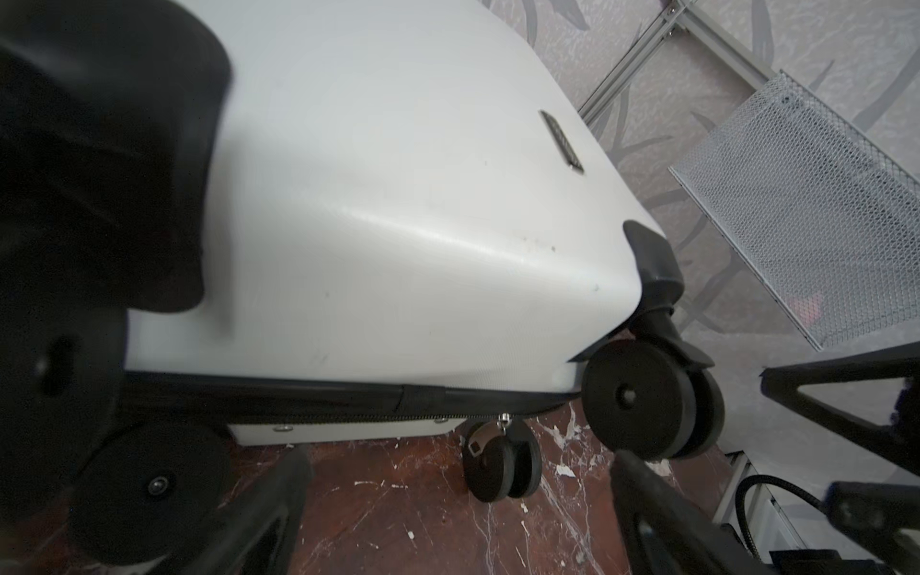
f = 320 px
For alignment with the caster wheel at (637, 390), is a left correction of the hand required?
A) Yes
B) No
B
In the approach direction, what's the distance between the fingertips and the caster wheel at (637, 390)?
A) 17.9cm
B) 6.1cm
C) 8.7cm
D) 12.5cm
B
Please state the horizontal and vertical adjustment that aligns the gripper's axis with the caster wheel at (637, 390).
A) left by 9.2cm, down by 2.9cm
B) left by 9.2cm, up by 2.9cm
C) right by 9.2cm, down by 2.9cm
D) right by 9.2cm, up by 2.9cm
C
